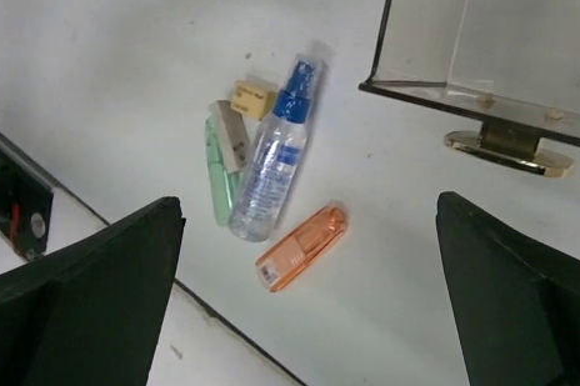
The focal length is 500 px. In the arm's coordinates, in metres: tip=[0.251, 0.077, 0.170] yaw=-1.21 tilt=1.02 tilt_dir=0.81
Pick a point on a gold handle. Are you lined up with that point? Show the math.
Gold handle: pixel (509, 150)
Spot straight below the gripper: (474, 174)
Offset right in the picture ≈ 0.050 m
Offset up in the picture ≈ 0.015 m
Picture right, in the arm's axes = (cos(yaw), sin(yaw)) = (cos(-1.21), sin(-1.21)) = (0.353, -0.936)
Picture up, in the arm's axes = (-sin(yaw), cos(yaw)) = (0.936, 0.353)
Move = offset right * picture right + offset up * picture up = 0.050 * (0.353, -0.936) + 0.015 * (0.936, 0.353) = (0.032, -0.042) m
Goal = tip + move = (0.251, 0.077) + (0.032, -0.042) = (0.283, 0.035) m
Length of the move = sqrt(0.032^2 + (-0.042)^2) = 0.053 m
Lined up (within 0.02 m)? 0.053 >= 0.02, so no
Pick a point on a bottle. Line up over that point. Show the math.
Bottle: pixel (275, 158)
Spot straight below the gripper: (474, 174)
Offset right in the picture ≈ -0.125 m
Offset up in the picture ≈ 0.009 m
Picture right, in the arm's axes = (cos(yaw), sin(yaw)) = (cos(-1.21), sin(-1.21)) = (0.353, -0.936)
Picture up, in the arm's axes = (-sin(yaw), cos(yaw)) = (0.936, 0.353)
Move = offset right * picture right + offset up * picture up = -0.125 * (0.353, -0.936) + 0.009 * (0.936, 0.353) = (-0.036, 0.120) m
Goal = tip + move = (0.251, 0.077) + (-0.036, 0.120) = (0.215, 0.197) m
Length of the move = sqrt((-0.036)^2 + 0.120^2) = 0.125 m
Lined up before the move (within 0.02 m)? 0.125 >= 0.02, so no
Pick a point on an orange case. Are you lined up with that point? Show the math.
Orange case: pixel (301, 246)
Spot straight below the gripper: (474, 174)
Offset right in the picture ≈ -0.114 m
Offset up in the picture ≈ -0.051 m
Picture right, in the arm's axes = (cos(yaw), sin(yaw)) = (cos(-1.21), sin(-1.21)) = (0.353, -0.936)
Picture up, in the arm's axes = (-sin(yaw), cos(yaw)) = (0.936, 0.353)
Move = offset right * picture right + offset up * picture up = -0.114 * (0.353, -0.936) + (-0.051) * (0.936, 0.353) = (-0.088, 0.089) m
Goal = tip + move = (0.251, 0.077) + (-0.088, 0.089) = (0.163, 0.166) m
Length of the move = sqrt((-0.088)^2 + 0.089^2) = 0.125 m
Lined up (within 0.02 m)? 0.125 >= 0.02, so no
